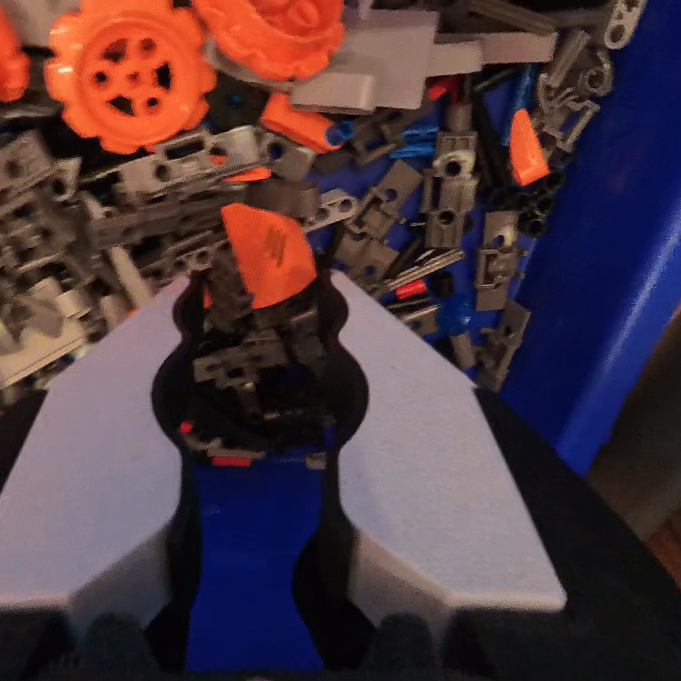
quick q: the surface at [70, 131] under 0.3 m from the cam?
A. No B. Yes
B.
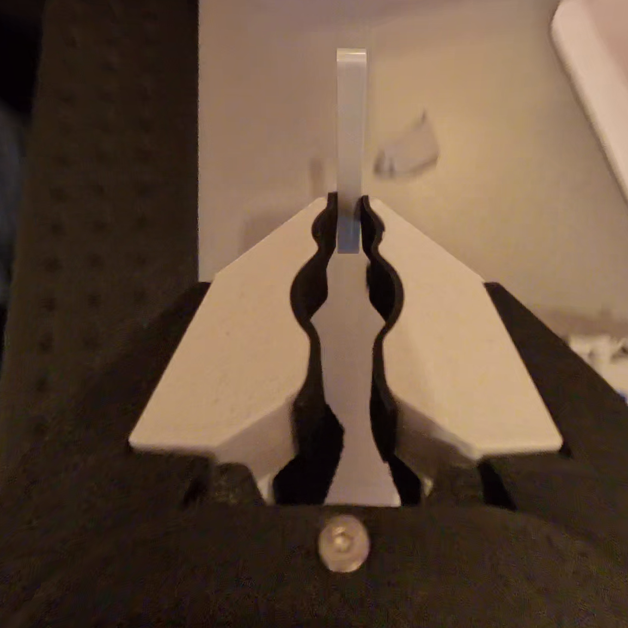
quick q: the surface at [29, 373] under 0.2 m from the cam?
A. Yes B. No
B.
